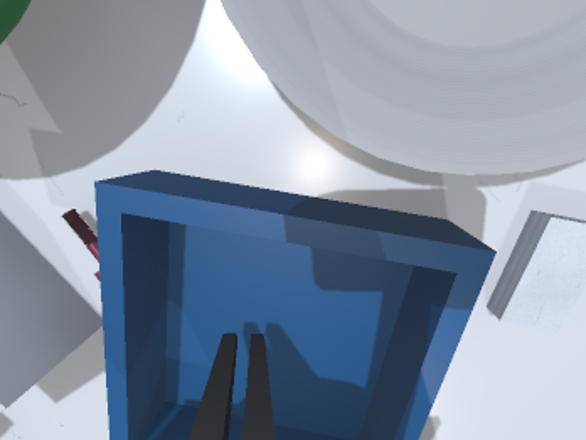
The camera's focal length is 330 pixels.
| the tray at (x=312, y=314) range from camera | 13.6 centimetres. |
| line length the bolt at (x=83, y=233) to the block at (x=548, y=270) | 17.3 centimetres. |
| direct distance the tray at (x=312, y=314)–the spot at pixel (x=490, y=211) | 7.8 centimetres. |
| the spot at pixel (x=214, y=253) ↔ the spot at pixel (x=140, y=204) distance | 4.4 centimetres. |
